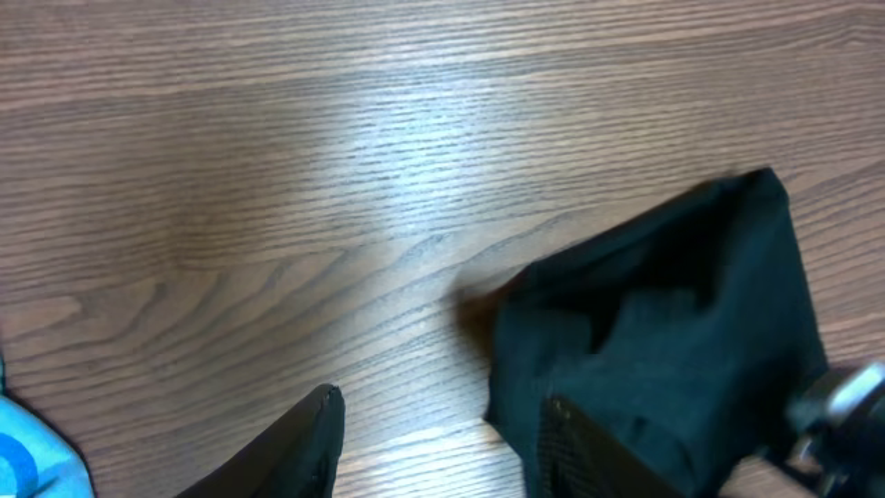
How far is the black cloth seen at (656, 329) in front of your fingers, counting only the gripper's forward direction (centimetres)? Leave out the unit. 15.7
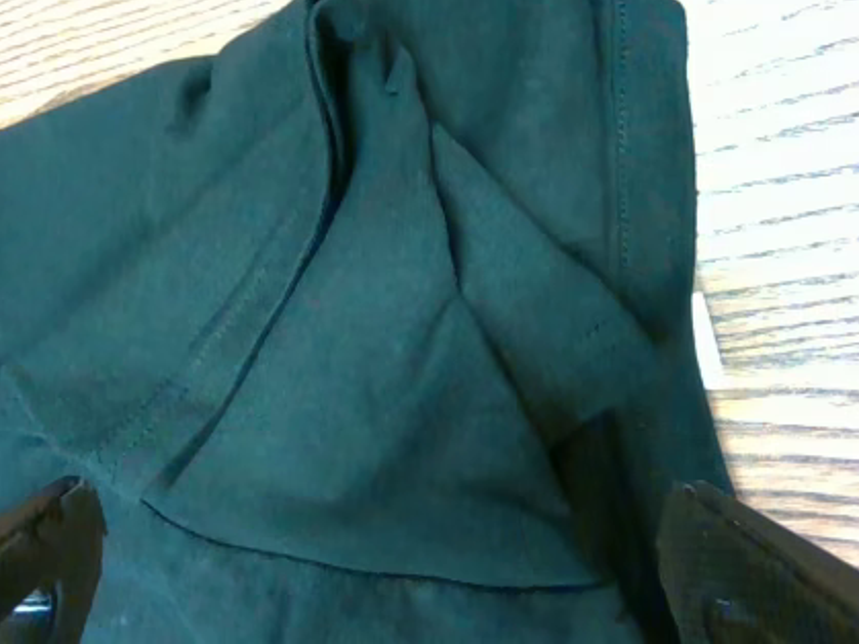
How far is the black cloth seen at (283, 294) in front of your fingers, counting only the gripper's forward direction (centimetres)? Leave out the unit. 9.5
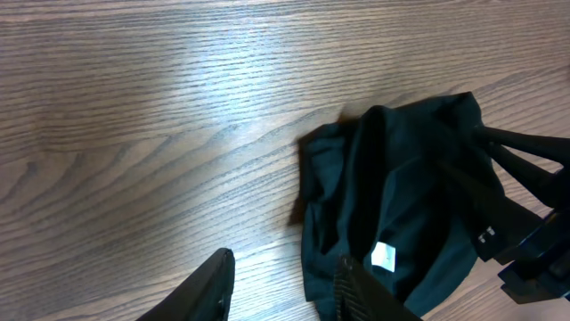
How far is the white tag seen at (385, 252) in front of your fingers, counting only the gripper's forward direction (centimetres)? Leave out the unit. 12.5
